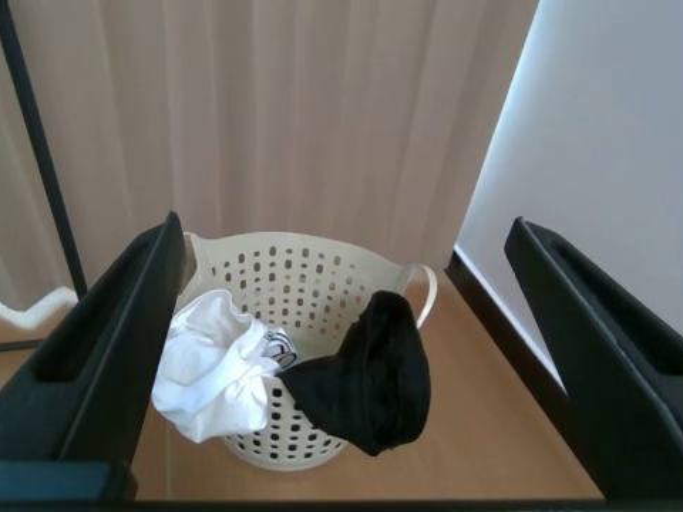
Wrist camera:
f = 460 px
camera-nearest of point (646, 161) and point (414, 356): Point (414, 356)
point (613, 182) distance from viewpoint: 873 millimeters
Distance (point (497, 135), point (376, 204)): 339 millimeters
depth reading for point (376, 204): 1206 millimeters
